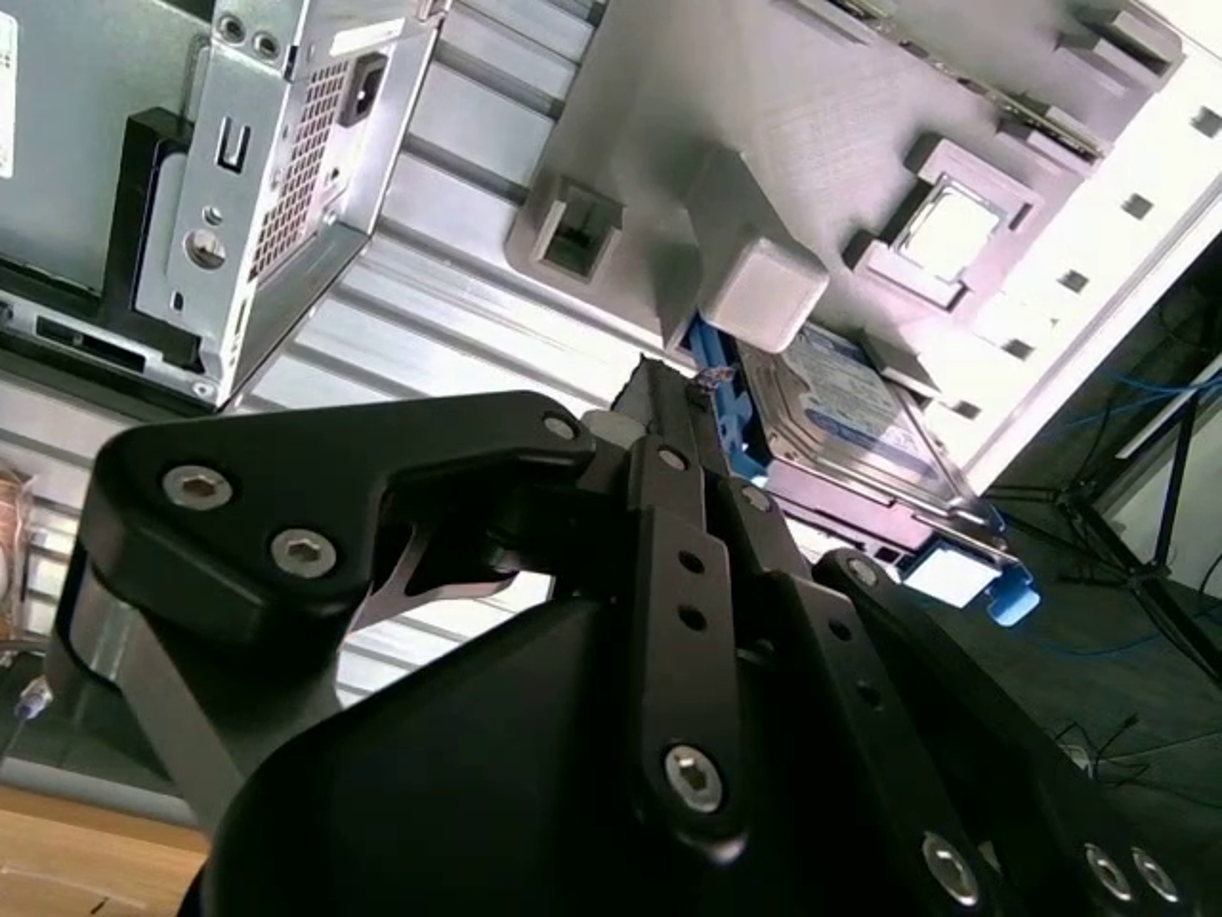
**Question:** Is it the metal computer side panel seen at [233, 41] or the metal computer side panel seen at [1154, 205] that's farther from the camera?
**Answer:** The metal computer side panel seen at [1154, 205]

